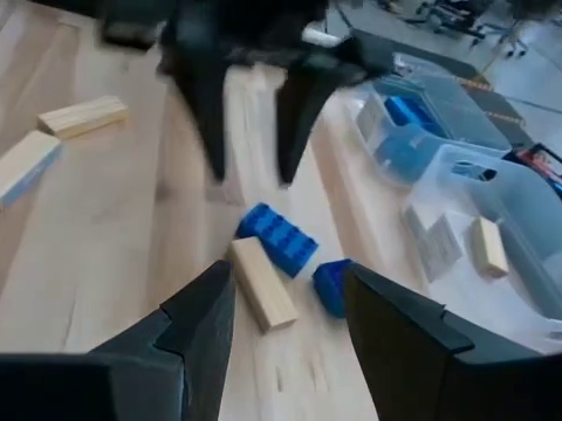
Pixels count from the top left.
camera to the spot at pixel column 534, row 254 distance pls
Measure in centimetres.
42.9 cm.
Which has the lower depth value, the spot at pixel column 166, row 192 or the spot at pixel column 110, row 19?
The spot at pixel column 110, row 19.
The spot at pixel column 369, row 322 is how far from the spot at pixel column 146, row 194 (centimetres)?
27.5 cm.
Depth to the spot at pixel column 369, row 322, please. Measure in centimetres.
8.6 cm.
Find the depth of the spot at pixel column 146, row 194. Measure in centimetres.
32.2 cm.
